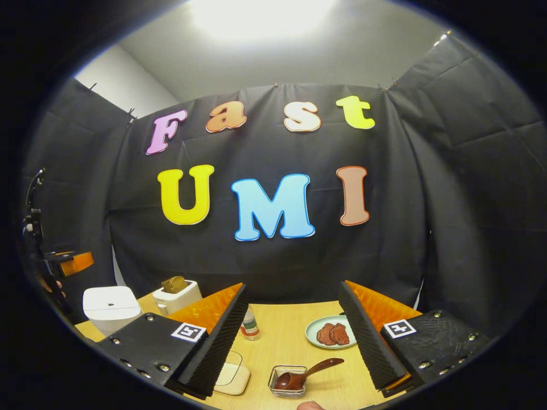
<question>hey which is further back, pixel (313, 330) or pixel (254, 297)</question>
<answer>Pixel (254, 297) is the farther one.</answer>
<question>Please compare pixel (388, 258) and pixel (247, 133) and say which is nearer to the camera.</question>
<answer>Closer: pixel (388, 258)</answer>
<question>Is pixel (258, 130) out past 40cm from the camera?</question>
<answer>yes</answer>
<question>Can you estimate how far pixel (388, 258) is from pixel (247, 133) (centimetres)?</question>
<answer>approx 96.4cm</answer>
<question>Pixel (162, 163) — depth (centimetres)?</question>
<answer>Its depth is about 86.5cm.</answer>
<question>Tell me the distance between the camera and pixel (361, 173). In centimetres, please.</question>
<answer>I'd estimate 77.2cm.</answer>
<question>Based on this photo, what's the distance between pixel (258, 130) and pixel (162, 163) (centimetres)?</question>
<answer>About 57.2cm.</answer>
